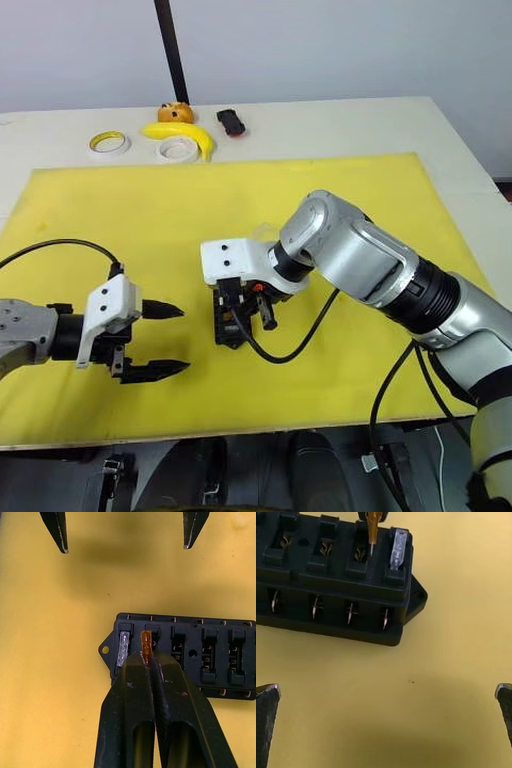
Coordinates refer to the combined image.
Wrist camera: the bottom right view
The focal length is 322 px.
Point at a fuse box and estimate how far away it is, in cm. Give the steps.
Pixel: (302, 584)
Endpoints: (296, 629), (314, 517)
Size in pixels = sqrt((314 - 296)^2 + (629 - 517)^2) = 113 px
Physical size: about 4.8 cm
Depth = focal length * physical size / size in pixels = 322 * 4.8 / 113 = 13.7 cm
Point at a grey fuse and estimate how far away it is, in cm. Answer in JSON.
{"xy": [398, 550], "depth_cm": 12.6}
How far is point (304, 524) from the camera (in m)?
0.134
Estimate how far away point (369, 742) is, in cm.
12.2
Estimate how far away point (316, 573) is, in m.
0.122
